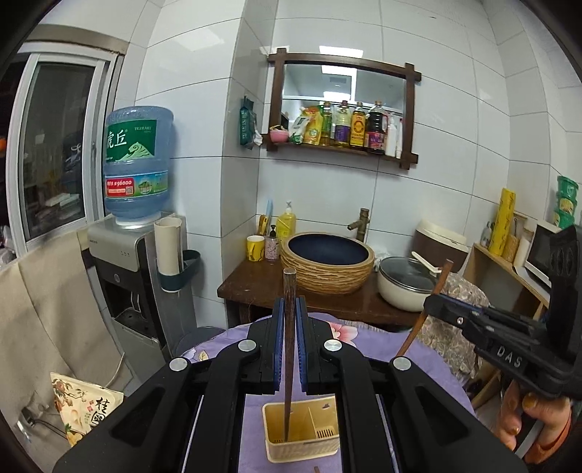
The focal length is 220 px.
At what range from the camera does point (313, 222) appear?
44.57 inches

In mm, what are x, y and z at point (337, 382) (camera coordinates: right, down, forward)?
(16, 46, 63)

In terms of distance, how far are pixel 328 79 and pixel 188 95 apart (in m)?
0.674

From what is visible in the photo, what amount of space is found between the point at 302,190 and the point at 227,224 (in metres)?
0.441

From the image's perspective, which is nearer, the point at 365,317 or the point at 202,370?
the point at 202,370

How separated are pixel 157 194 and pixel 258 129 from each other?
0.587 metres

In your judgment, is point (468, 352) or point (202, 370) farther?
point (468, 352)

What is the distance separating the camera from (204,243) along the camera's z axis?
0.824m

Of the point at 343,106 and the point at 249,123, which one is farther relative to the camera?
the point at 343,106

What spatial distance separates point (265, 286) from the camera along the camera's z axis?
2.814 feet

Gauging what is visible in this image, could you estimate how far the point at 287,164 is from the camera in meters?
1.058

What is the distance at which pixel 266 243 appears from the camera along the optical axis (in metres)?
1.057

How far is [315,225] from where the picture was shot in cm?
113.6

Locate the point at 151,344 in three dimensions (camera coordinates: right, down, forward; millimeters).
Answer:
(-544, 388, 684)

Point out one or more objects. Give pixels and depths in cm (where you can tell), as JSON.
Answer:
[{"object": "dark wooden chopstick", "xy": [288, 349]}, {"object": "woven-sided basin", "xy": [327, 264]}, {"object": "cream plastic utensil holder", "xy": [301, 430], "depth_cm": 28.8}]

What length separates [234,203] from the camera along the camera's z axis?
873 mm

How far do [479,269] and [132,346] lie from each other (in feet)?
6.246

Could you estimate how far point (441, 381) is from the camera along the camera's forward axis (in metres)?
0.404
